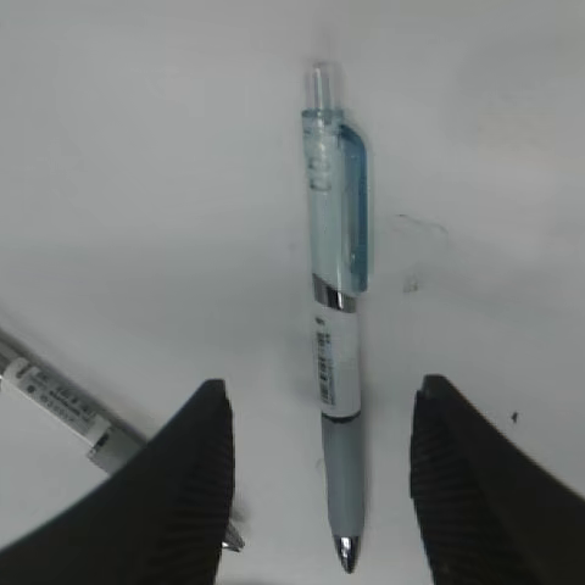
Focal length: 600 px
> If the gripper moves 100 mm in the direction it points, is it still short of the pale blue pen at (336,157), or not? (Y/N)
N.
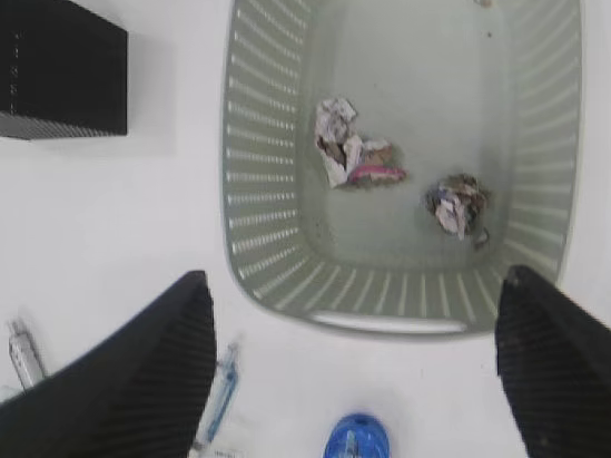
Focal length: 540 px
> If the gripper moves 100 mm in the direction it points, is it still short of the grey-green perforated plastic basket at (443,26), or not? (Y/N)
Y.
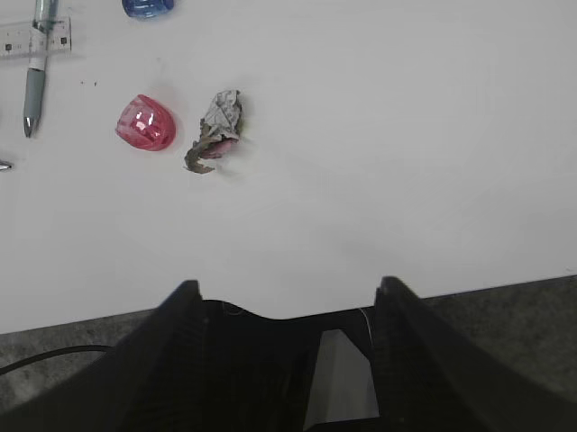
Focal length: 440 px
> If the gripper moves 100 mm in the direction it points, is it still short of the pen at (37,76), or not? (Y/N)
Y.
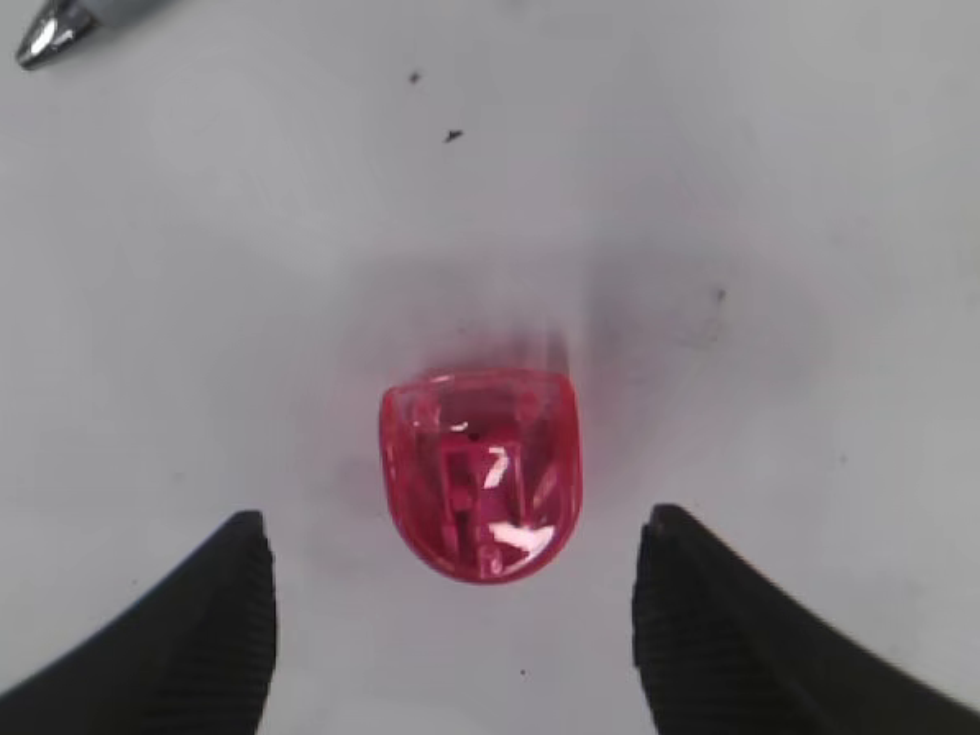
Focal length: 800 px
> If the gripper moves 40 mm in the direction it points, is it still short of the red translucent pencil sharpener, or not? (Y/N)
N.
